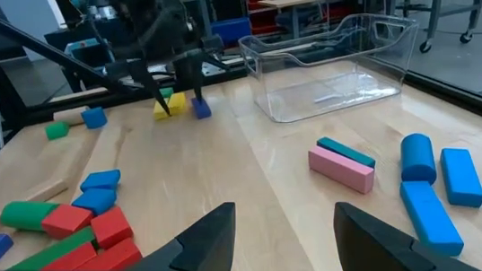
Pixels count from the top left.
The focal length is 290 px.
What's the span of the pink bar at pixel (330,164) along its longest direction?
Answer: Approx. 7.6 cm
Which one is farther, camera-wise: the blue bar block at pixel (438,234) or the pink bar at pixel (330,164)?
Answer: The pink bar
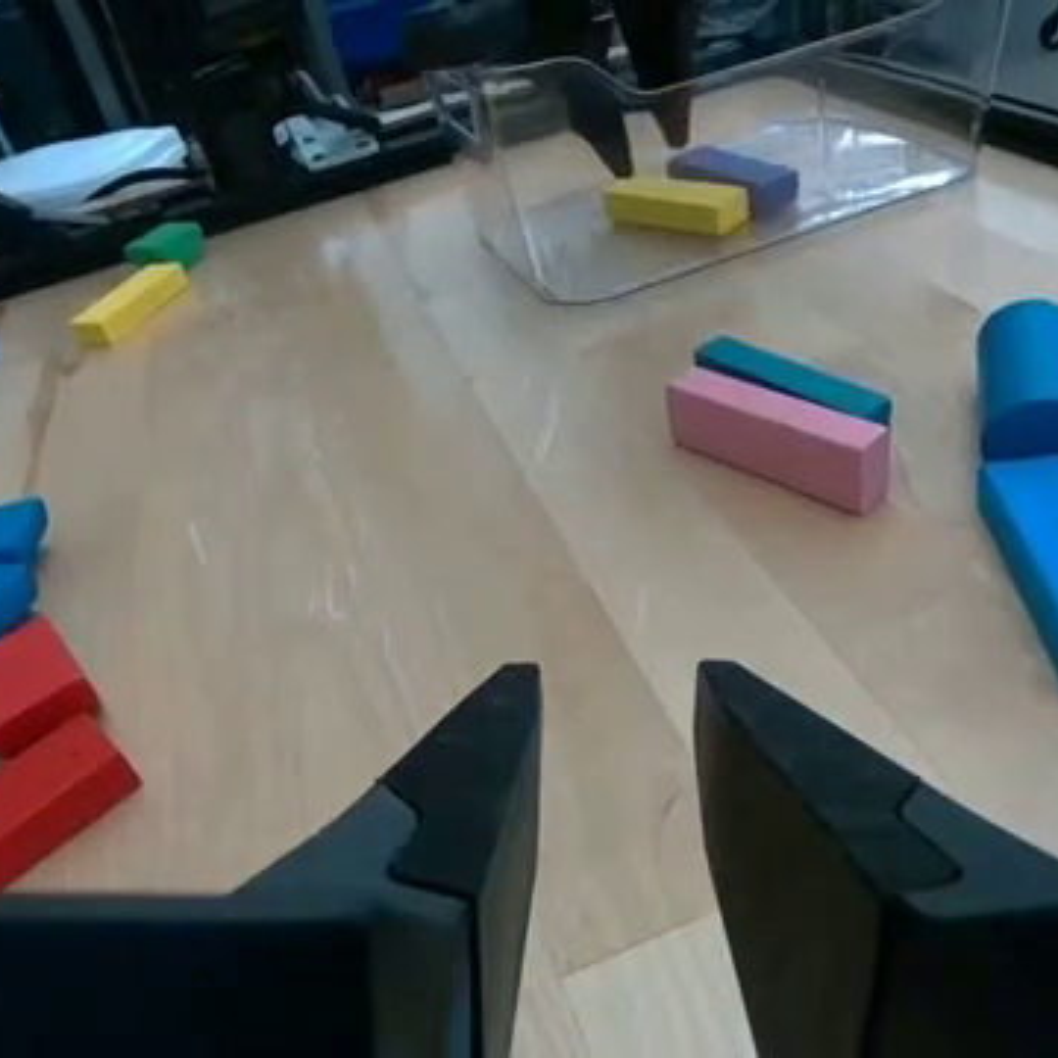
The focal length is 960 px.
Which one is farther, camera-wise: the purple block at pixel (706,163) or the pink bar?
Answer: The purple block
